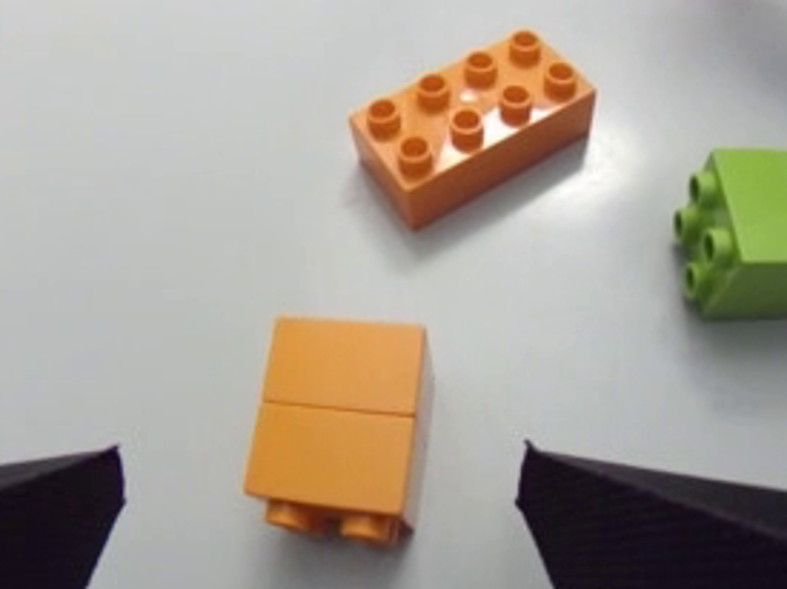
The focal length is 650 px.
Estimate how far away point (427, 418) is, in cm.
14.4
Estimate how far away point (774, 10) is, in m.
0.182
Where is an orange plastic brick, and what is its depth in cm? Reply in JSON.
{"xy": [490, 112], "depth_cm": 16.3}
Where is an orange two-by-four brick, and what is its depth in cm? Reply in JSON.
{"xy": [330, 461], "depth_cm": 12.0}
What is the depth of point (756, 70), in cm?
17.3
